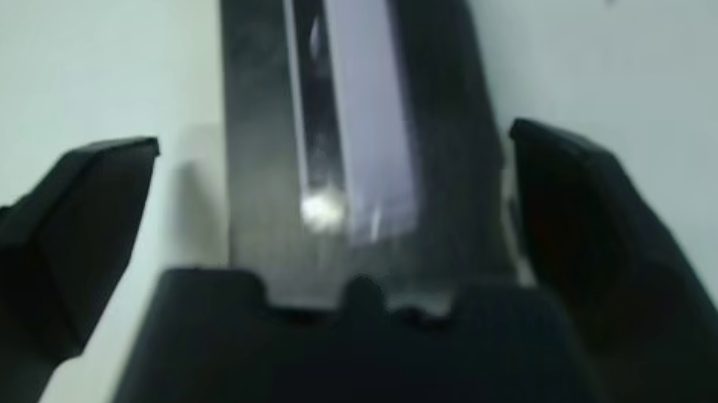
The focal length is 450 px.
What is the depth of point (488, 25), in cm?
12.9
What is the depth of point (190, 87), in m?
0.14
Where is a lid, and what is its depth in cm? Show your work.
Location: (353, 101)
Edges: (224, 80), (480, 60)
Apparent size = sqrt((480 - 224)^2 + (80 - 60)^2) = 257 px
Real size: about 6.0 cm
Depth = focal length * real size / apparent size = 450 * 6.0 / 257 = 10.5 cm
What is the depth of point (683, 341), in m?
0.07
